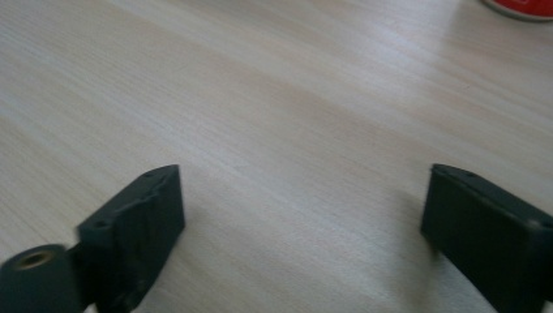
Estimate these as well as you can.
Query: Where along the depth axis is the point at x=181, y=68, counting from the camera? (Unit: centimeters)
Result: 13.6 centimeters
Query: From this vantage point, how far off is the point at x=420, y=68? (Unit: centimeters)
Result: 13.6 centimeters
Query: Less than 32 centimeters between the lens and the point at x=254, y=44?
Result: yes
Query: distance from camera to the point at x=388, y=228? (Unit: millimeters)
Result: 100 millimeters
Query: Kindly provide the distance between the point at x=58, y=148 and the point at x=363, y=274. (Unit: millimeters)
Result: 128 millimeters
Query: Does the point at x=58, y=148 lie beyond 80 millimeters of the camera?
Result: yes
